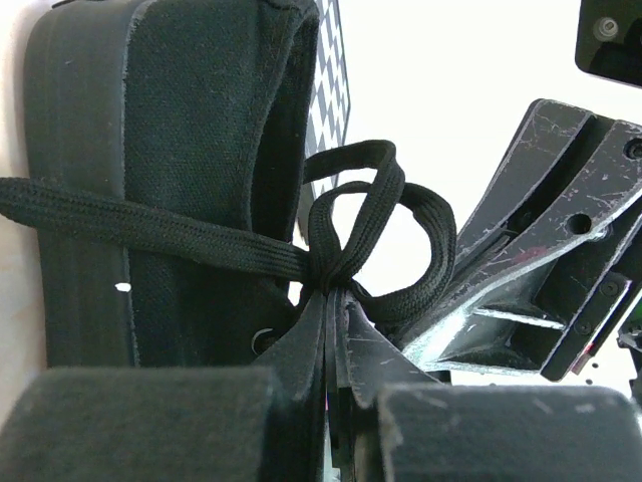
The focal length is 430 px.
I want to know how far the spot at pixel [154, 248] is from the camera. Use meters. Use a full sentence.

In camera coordinates, the spot at pixel [154, 248] has a depth of 0.113 meters.

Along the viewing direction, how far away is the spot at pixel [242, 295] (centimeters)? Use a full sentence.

Seen from the camera, the spot at pixel [242, 295] lies at a depth of 14.2 centimeters.

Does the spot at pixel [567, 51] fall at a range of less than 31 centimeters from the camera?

No

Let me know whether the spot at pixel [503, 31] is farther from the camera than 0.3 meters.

Yes

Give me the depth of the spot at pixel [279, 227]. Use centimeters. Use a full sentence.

From the lens, the spot at pixel [279, 227] is about 15.8 centimeters away.

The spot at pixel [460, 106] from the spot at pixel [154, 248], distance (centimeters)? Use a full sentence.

The estimated distance from the spot at pixel [154, 248] to the spot at pixel [460, 106] is 65.2 centimeters.

